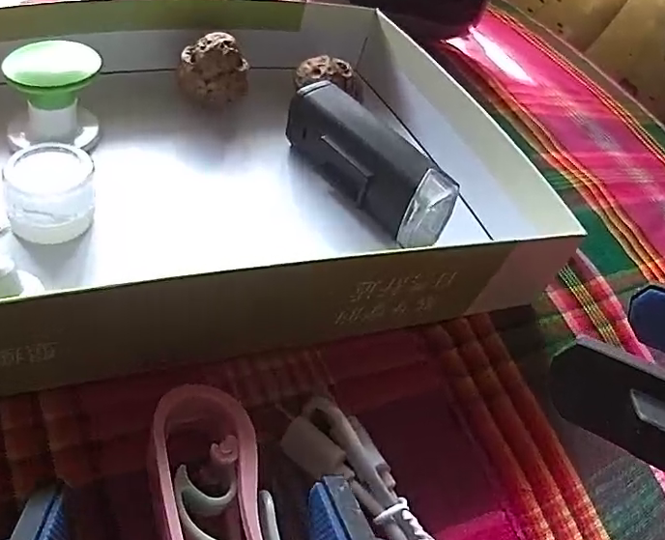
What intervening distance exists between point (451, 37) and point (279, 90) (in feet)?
0.525

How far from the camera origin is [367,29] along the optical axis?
264 millimetres

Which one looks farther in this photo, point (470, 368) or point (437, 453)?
point (470, 368)

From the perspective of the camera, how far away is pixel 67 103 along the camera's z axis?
17.6cm

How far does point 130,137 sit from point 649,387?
177 millimetres

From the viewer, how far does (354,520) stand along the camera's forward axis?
3.91 inches

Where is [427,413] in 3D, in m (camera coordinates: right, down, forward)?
(0.027, 0.039, 0.160)

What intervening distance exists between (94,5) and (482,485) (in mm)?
210

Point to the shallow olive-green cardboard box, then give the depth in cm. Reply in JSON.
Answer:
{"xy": [94, 352], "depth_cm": 12.3}

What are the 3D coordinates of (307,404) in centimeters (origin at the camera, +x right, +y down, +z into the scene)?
(-0.5, 3.1, 13.7)

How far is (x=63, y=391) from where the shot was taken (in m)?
0.129

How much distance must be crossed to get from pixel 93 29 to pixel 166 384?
5.83 inches

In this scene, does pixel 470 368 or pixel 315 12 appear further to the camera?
pixel 315 12

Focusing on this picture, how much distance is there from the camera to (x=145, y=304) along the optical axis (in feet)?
0.386

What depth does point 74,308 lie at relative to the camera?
110 mm

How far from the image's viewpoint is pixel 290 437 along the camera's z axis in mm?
134

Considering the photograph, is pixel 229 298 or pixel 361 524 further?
pixel 229 298

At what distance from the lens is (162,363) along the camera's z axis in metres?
0.139
